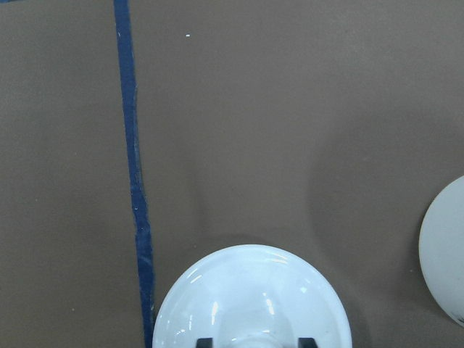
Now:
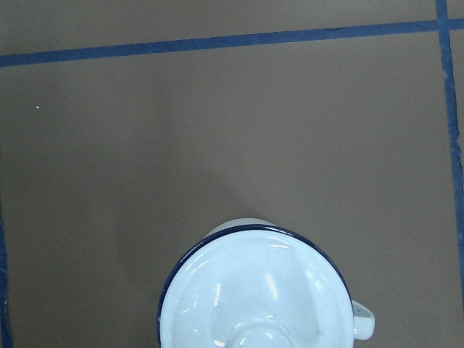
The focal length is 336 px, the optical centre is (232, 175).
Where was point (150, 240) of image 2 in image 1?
[355, 207]
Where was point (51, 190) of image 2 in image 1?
[212, 143]
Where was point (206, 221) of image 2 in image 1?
[432, 177]
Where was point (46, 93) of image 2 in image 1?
[199, 16]
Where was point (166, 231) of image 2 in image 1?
[377, 194]
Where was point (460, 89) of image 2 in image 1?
out of view
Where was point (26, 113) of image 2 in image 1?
[173, 43]
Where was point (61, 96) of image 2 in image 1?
[220, 19]
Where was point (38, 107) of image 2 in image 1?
[189, 35]
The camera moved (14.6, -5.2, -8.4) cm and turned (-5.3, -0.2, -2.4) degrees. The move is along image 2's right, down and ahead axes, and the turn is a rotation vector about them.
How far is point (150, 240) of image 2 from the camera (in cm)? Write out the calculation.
Match in image 1: (355, 207)
Lens distortion: small
Corrected for the turn = (355, 207) rotated by (5.3, 0.2, 2.4) degrees = (355, 181)
Parallax in x = 355 - 150 = 205 px
Pixels from centre = 355 - 232 = 123 px
Depth = (focal length * move right - pixels from centre * move ahead) / parallax = (336 * 14.6 - 123 * (-8.4)) / 205 = (4905.6 - (-1033.2)) / 205 = 5938.8 / 205 = 29.0 cm
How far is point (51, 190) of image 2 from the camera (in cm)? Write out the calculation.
Match in image 1: (212, 143)
Lens distortion: small
Corrected for the turn = (212, 143) rotated by (5.3, 0.2, 2.4) degrees = (215, 110)
Parallax in x = 215 - 51 = 164 px
Pixels from centre = 215 - 232 = -17 px
Depth = (focal length * move right - pixels from centre * move ahead) / parallax = (336 * 14.6 - (-17) * (-8.4)) / 164 = (4905.6 - 142.8) / 164 = 4762.8 / 164 = 29.0 cm
